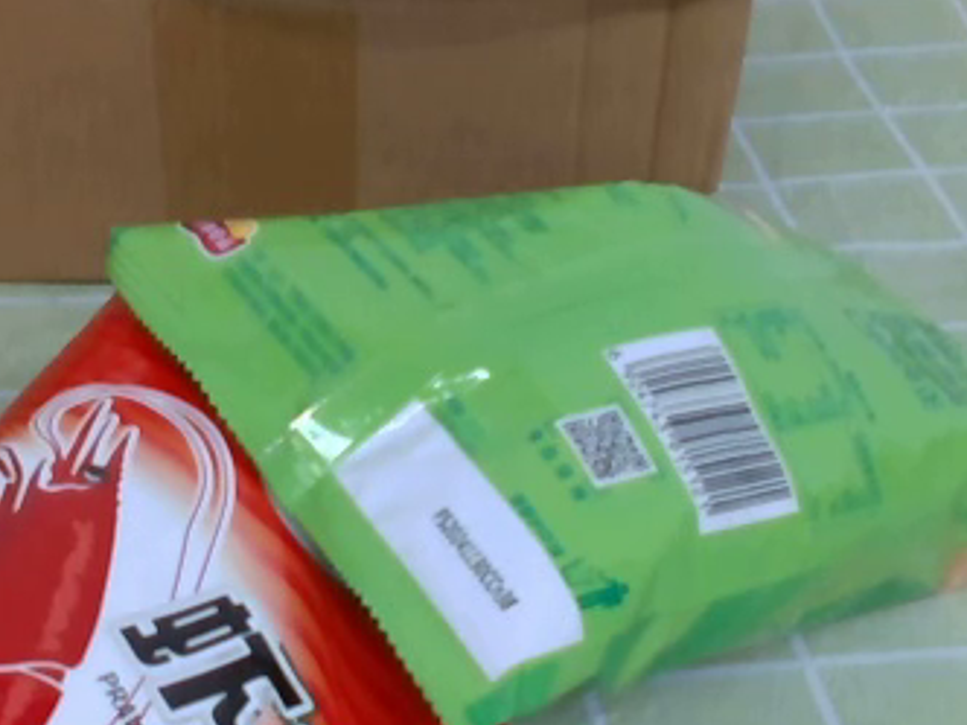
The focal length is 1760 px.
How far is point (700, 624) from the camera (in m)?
0.326
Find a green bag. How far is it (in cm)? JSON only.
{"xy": [630, 435], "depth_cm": 31.7}
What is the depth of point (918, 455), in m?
0.347
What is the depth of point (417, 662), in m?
0.296
